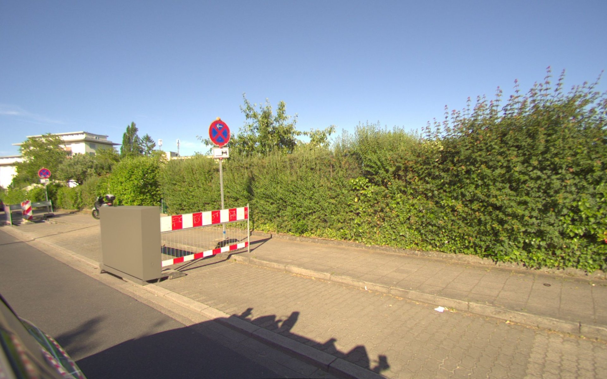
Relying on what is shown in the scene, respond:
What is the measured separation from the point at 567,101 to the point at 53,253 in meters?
11.2

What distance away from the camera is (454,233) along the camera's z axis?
223 inches

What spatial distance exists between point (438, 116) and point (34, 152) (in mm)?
93971

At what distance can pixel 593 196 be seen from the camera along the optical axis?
4341 mm

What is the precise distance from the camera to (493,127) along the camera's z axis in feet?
17.0

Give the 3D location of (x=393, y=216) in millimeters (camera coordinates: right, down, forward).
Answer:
(1971, 578, 6599)

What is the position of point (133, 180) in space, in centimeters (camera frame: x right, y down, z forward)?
(-814, -38, 1550)

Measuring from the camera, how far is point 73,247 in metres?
8.48

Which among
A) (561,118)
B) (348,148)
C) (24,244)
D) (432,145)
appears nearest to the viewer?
(561,118)

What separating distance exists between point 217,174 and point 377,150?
593cm

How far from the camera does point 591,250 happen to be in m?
4.44

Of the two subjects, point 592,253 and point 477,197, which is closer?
point 592,253

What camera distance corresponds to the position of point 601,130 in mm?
4288

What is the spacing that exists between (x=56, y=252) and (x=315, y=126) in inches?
413

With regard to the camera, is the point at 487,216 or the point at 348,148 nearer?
the point at 487,216

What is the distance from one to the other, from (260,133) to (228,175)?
3.19 metres

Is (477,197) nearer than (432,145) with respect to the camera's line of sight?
Yes

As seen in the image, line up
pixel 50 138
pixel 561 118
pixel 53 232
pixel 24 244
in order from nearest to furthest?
pixel 561 118 → pixel 24 244 → pixel 53 232 → pixel 50 138

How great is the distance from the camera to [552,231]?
467cm

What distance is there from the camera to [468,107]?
5.35m

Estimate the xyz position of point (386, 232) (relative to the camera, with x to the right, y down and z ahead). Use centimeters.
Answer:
(185, 91, 662)

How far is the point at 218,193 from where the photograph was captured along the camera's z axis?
10532mm

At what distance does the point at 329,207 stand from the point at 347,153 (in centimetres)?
133
